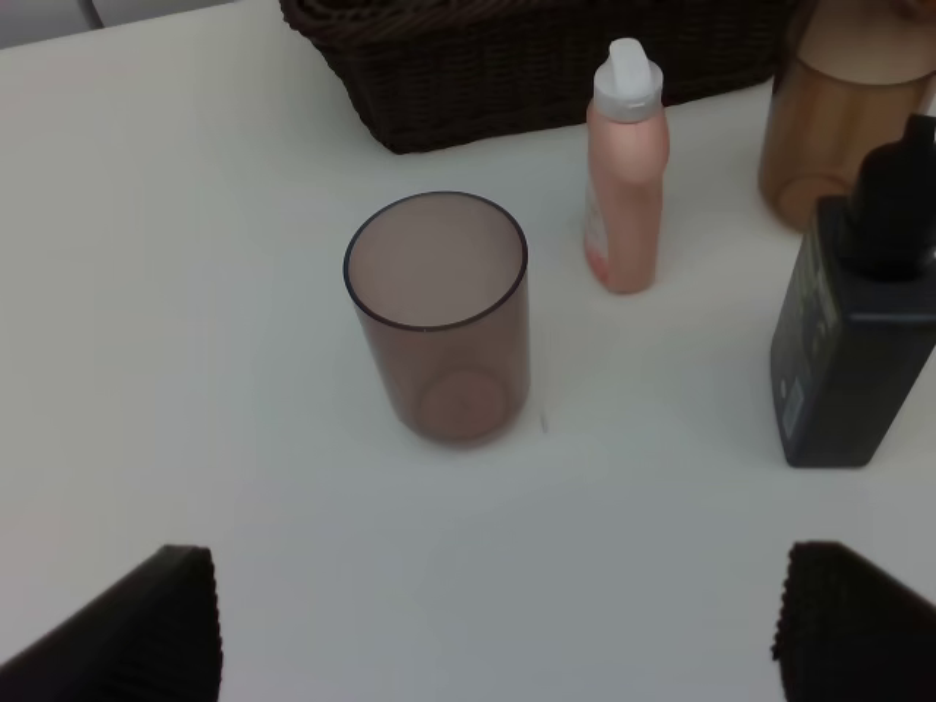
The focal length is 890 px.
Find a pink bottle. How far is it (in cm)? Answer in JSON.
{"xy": [628, 176], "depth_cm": 38.4}
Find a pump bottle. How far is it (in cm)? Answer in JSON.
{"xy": [863, 337], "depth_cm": 30.6}
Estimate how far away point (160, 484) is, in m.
0.41
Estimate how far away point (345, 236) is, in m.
0.49
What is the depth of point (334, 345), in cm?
44.7
